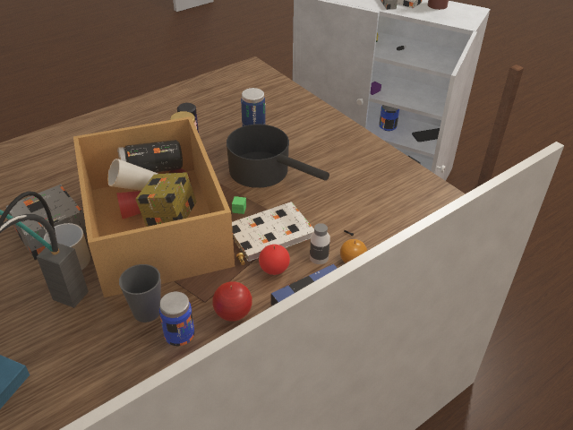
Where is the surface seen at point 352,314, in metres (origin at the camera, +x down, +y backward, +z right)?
(0.189, -1.140, 0.124)

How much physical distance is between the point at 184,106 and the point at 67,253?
24.01 inches

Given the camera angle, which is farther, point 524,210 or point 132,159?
point 132,159

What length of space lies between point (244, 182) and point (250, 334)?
2.410 ft

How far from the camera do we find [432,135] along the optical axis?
263.5cm

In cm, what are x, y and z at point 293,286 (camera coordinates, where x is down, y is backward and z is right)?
(15.6, -132.1, 1.5)

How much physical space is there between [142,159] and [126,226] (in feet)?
0.57

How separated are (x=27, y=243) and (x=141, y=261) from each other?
30.8 centimetres

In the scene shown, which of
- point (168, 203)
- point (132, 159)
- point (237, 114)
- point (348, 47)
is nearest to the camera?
point (168, 203)

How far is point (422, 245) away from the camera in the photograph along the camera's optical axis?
3.821 ft

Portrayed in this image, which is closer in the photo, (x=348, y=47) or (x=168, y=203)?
(x=168, y=203)

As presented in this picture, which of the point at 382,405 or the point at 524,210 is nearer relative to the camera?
the point at 524,210

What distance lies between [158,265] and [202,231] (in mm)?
127

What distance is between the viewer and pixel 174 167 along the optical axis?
5.070 feet

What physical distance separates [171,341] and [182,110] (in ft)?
2.32

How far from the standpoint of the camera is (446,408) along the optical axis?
74.18 inches

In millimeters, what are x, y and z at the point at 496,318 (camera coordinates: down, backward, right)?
(296, -1726, 601)

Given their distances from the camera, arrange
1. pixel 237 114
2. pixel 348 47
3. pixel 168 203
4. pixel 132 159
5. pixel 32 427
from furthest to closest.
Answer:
pixel 348 47 → pixel 237 114 → pixel 132 159 → pixel 168 203 → pixel 32 427

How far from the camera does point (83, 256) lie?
1.39 m

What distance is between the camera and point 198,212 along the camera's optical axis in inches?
60.98

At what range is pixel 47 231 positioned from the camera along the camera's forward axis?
119.6 centimetres

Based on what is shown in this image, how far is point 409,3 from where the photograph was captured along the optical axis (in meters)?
2.30

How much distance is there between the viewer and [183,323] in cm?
120.0
